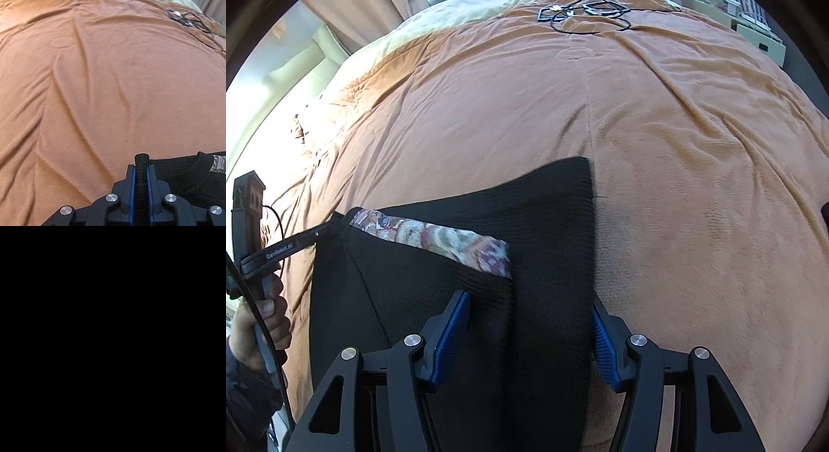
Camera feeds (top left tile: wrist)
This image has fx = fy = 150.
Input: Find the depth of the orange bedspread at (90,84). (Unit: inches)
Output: Maybe 8 in.
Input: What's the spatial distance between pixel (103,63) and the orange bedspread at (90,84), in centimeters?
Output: Looks like 5 cm.
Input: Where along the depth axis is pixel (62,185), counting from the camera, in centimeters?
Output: 12 cm or so.
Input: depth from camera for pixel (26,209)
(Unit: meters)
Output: Somewhere near 0.10 m.
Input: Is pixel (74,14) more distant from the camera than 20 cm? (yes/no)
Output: Yes.
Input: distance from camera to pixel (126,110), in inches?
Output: The camera is 7 in from pixel (126,110).
